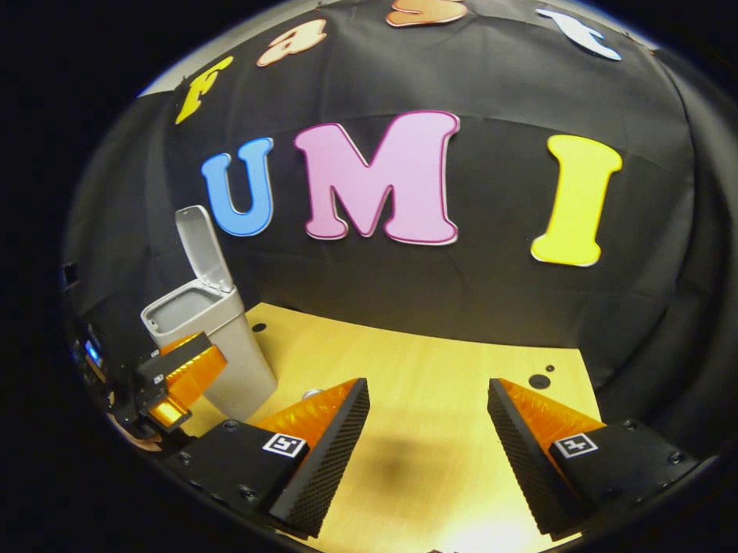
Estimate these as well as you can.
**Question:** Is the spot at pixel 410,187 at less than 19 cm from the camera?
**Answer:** No.

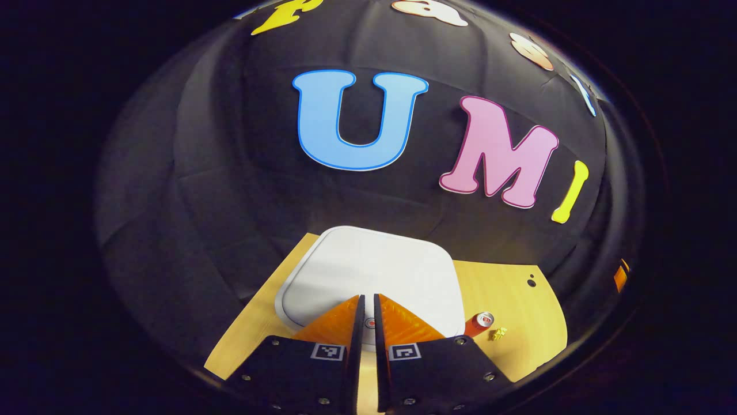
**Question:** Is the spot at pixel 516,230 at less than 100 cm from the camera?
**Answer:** Yes.

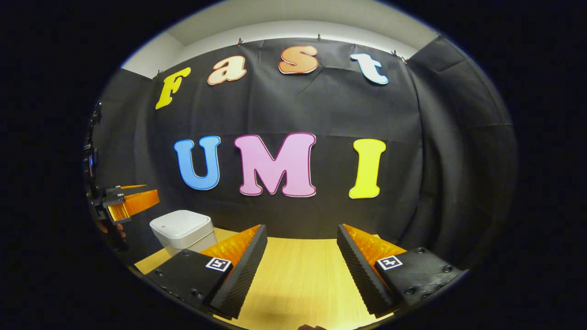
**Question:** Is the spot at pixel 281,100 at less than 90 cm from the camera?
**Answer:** Yes.

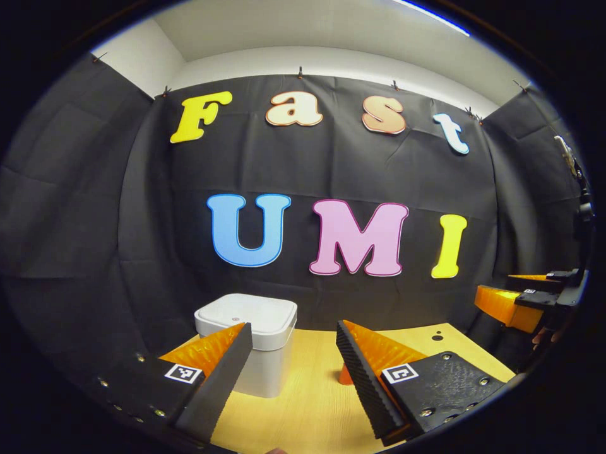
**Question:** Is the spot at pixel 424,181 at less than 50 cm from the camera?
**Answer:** No.

